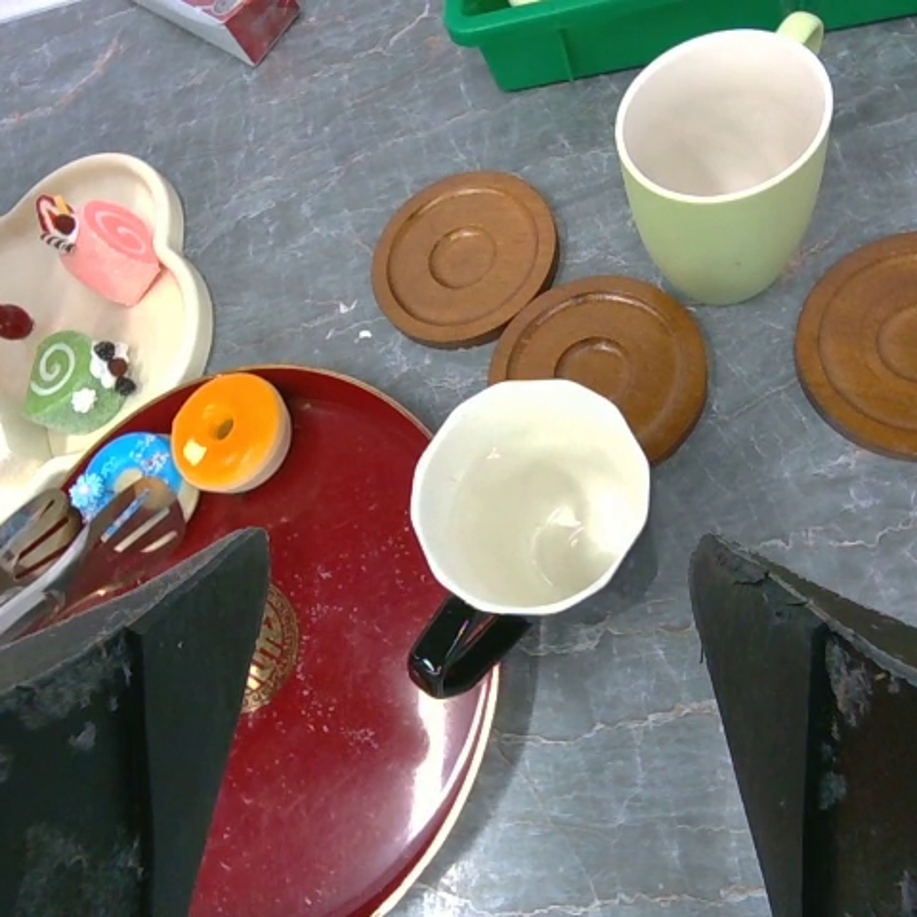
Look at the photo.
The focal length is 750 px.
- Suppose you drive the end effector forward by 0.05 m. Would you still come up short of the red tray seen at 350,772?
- No.
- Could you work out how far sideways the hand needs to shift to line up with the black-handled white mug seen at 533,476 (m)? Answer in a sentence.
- That's 0.020 m to the right.
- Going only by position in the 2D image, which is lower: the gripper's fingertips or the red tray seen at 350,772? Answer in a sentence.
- The red tray seen at 350,772 is lower in the 2D image.
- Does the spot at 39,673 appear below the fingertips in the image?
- Yes.
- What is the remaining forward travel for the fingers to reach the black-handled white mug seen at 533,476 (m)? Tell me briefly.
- About 0.083 m along the axis.
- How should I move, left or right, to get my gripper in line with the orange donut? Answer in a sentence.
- Pretty sure it's left.
